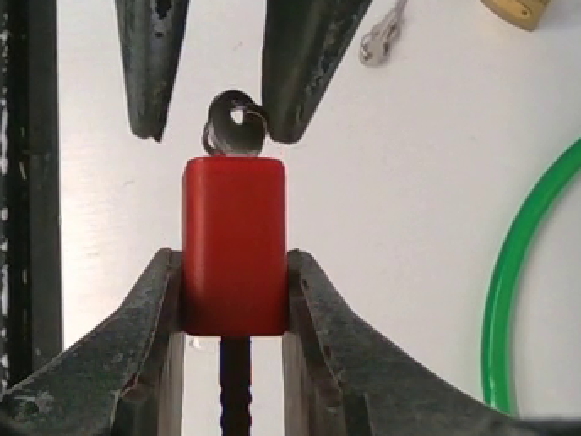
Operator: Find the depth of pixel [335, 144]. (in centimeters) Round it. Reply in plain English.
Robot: The distance between the lens and pixel [335, 144] is 40 cm.
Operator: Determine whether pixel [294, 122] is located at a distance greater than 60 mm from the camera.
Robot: yep
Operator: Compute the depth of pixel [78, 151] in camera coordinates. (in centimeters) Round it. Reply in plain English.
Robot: Pixel [78, 151] lies at roughly 41 cm from the camera.
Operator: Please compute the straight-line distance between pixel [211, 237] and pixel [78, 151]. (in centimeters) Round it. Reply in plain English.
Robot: Measured in 3D, the distance from pixel [211, 237] to pixel [78, 151] is 31 cm.
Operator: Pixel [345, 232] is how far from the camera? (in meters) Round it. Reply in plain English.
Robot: The distance between the lens and pixel [345, 232] is 0.39 m.
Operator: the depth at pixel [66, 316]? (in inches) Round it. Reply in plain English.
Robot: Pixel [66, 316] is at a depth of 15 in.
